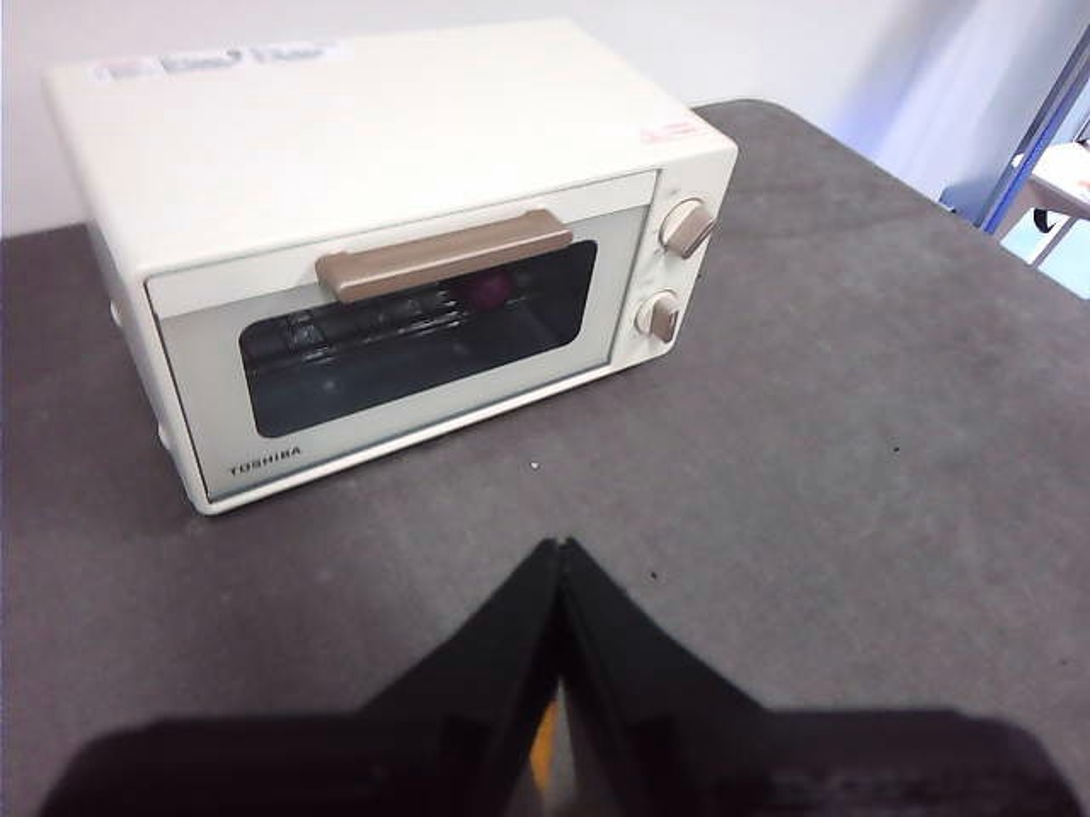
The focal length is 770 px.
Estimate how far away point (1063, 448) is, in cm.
64.2
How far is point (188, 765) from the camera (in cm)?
5.3
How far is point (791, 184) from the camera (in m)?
0.899
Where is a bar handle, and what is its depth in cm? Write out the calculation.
Pixel: (392, 268)
Edge pixels: (322, 282), (566, 228)
Size in pixels = √((566 − 322)² + (282 − 228)²) = 250 px
Actual size ≈ 13.3 cm
Distance from the camera = focal length × actual size / size in pixels = 770 × 13.3 / 250 = 41.0 cm
